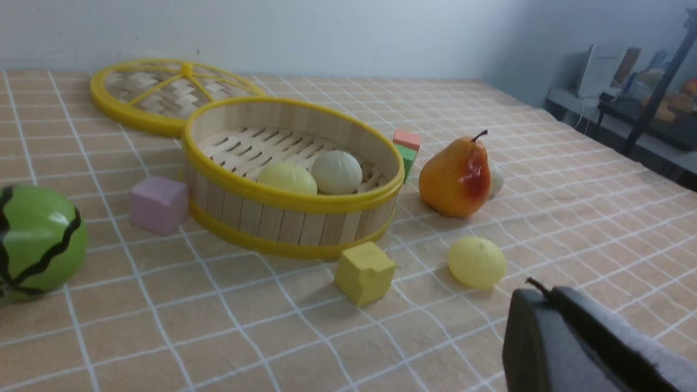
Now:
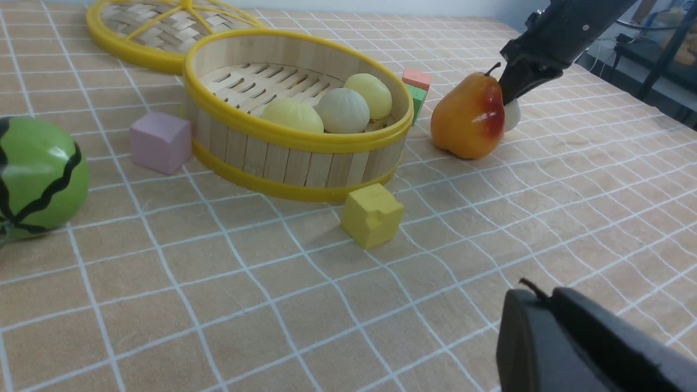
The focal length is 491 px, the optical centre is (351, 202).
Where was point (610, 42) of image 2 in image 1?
[594, 100]
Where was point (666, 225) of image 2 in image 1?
[654, 277]
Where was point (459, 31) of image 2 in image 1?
[447, 93]
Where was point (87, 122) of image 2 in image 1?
[87, 184]
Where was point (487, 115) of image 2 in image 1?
[471, 177]
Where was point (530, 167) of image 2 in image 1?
[519, 222]
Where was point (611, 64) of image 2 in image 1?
[595, 121]
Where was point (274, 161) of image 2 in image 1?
[269, 220]
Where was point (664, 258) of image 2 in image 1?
[653, 311]
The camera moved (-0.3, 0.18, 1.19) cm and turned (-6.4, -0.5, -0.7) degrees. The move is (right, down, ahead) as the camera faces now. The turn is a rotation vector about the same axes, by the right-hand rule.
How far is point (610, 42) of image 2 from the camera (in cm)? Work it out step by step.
Same point in image 1: (594, 100)
Lens distortion: small
Corrected for the turn = (594, 100) rotated by (6.4, 0.5, 0.7) degrees = (608, 44)
Shift in x = 608 - 610 = -2 px, too small to triangulate
Estimated depth ≈ 149.3 cm
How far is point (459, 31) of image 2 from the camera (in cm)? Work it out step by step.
Same point in image 1: (447, 93)
Lens distortion: small
Corrected for the turn = (447, 93) rotated by (6.4, 0.5, 0.7) degrees = (456, 35)
Shift in y = 35 - 31 = 4 px, too small to triangulate
Estimated depth ≈ 103.1 cm
